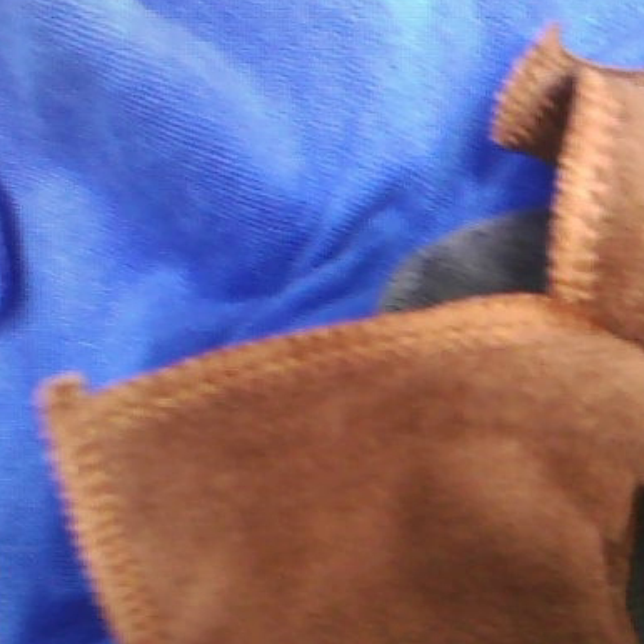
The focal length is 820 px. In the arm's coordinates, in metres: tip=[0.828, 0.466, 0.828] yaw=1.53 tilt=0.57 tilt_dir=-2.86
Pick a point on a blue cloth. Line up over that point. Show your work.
Blue cloth: at (241, 164)
Going straight down, the gripper lands at: (301, 558)
Offset right in the image ≈ -0.019 m
Offset up in the image ≈ 0.075 m
Image right, in the arm's axes = (cos(yaw), sin(yaw)) = (cos(1.53), sin(1.53)) = (0.041, 0.999)
Image up, in the arm's axes = (-sin(yaw), cos(yaw)) = (-0.999, 0.041)
Move = offset right * image right + offset up * image up = -0.019 * (0.041, 0.999) + 0.075 * (-0.999, 0.041) = (-0.076, -0.016) m
Goal = tip + move = (0.828, 0.466) + (-0.076, -0.016) = (0.752, 0.450) m
Length of the move = sqrt((-0.076)^2 + (-0.016)^2) = 0.078 m
Lined up to begin with (within 0.02 m)? 0.078 >= 0.02, so no
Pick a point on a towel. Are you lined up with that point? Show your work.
Towel: at (439, 531)
Going straight down, the gripper lands at: (301, 558)
Offset right in the image ≈ 0.020 m
Offset up in the image ≈ 0.004 m
Image right, in the arm's axes = (cos(yaw), sin(yaw)) = (cos(1.53), sin(1.53)) = (0.041, 0.999)
Image up, in the arm's axes = (-sin(yaw), cos(yaw)) = (-0.999, 0.041)
Move = offset right * image right + offset up * image up = 0.020 * (0.041, 0.999) + 0.004 * (-0.999, 0.041) = (-0.003, 0.020) m
Goal = tip + move = (0.828, 0.466) + (-0.003, 0.020) = (0.825, 0.486) m
Length of the move = sqrt((-0.003)^2 + 0.020^2) = 0.02022 m
Lined up (within 0.02 m)? 0.02022 >= 0.02, so no
